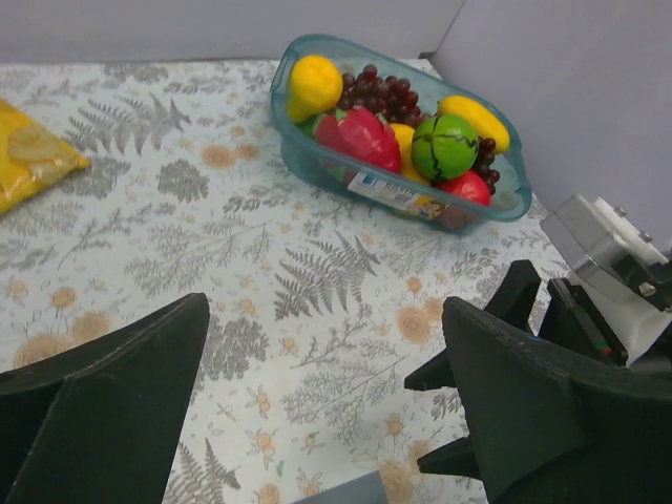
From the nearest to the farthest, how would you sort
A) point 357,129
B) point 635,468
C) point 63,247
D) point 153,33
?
point 635,468, point 63,247, point 357,129, point 153,33

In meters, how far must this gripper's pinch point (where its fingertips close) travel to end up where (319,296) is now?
0.311

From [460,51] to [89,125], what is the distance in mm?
682

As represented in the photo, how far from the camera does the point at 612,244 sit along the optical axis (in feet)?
0.569

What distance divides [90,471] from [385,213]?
50.8 centimetres

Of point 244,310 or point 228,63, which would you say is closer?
point 244,310

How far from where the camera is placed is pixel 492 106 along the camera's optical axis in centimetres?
63.6

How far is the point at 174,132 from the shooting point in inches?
20.09

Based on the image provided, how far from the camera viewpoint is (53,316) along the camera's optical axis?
1.172 ft

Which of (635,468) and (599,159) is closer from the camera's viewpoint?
(635,468)

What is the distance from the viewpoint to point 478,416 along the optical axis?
11.4 cm

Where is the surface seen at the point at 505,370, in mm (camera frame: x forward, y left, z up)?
(96, -42, -27)

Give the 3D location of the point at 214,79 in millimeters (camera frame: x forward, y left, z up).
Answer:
(585, 162, 252)

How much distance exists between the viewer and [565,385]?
0.072m

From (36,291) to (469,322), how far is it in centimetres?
38.8

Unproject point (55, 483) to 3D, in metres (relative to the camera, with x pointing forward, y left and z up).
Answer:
(0.070, 0.047, -0.039)

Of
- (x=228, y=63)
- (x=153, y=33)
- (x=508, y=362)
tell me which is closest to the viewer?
(x=508, y=362)

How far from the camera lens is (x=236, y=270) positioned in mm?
441

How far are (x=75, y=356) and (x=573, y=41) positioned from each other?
0.790 metres

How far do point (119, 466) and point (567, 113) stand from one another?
780mm

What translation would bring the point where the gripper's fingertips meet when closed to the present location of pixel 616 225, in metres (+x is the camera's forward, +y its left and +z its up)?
(0.028, -0.127, 0.031)

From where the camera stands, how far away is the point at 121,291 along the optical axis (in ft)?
1.274

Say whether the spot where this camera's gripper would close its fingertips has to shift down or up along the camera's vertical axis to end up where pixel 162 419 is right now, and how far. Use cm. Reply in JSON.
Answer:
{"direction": "down", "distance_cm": 2.6}

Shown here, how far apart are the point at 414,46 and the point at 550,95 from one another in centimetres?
28.3

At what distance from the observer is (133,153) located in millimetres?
474

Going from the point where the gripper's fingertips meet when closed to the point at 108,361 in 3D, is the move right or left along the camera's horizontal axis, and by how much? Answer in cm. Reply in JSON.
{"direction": "left", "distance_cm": 4.4}
